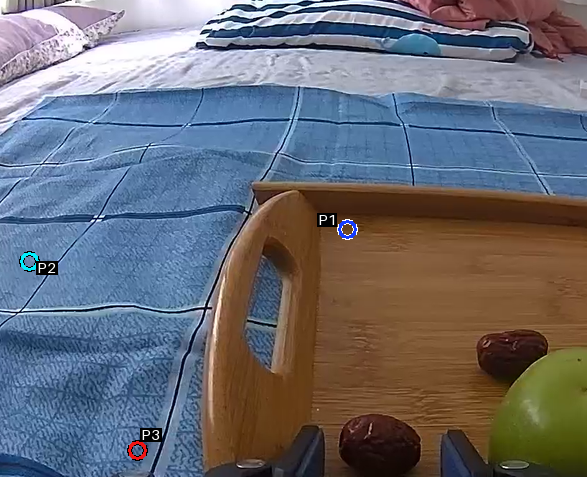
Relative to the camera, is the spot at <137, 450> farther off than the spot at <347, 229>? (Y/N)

N

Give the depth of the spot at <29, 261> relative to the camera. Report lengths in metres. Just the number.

0.309

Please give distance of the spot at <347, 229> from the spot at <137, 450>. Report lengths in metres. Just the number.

0.180

